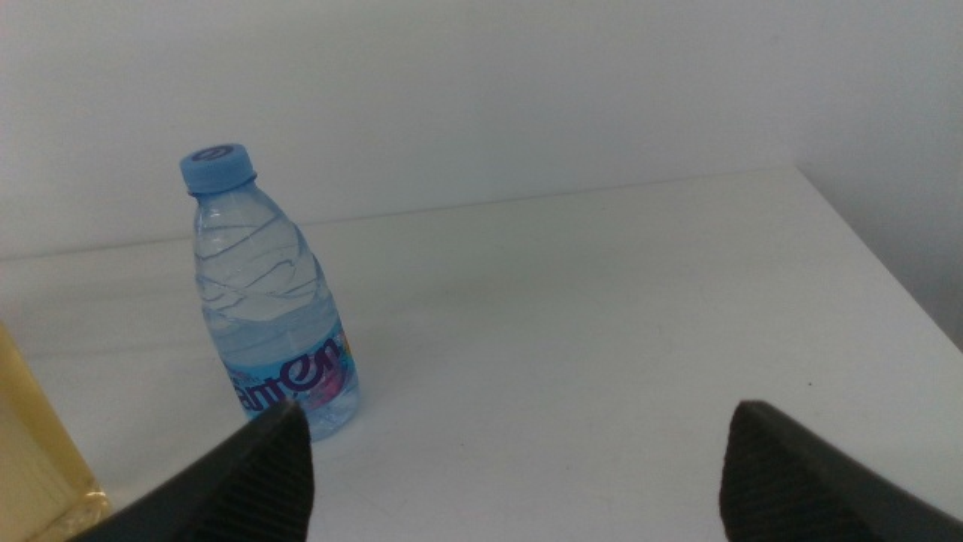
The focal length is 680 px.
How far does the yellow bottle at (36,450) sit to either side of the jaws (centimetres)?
From here, 21.8 centimetres to the left.
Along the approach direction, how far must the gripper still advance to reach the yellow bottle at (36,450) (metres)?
That'd be 0.173 metres.
